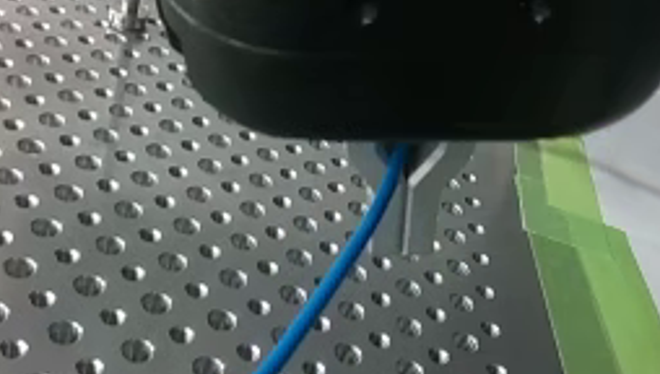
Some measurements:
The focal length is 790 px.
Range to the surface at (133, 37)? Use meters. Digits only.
0.370

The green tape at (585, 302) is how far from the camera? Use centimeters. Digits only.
30.2

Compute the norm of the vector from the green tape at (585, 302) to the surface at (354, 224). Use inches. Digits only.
3.7

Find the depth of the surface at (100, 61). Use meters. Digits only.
0.344

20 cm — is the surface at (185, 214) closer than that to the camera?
No.

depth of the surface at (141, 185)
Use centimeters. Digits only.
28.0

